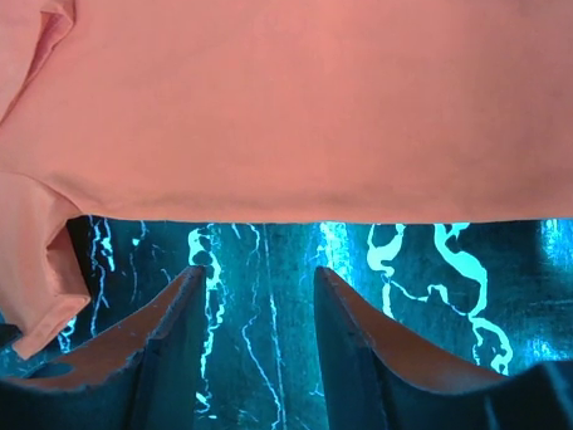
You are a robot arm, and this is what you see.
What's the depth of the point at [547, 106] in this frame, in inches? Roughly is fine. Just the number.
10
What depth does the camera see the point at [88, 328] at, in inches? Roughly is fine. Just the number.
16
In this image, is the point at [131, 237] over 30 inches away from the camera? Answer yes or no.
No
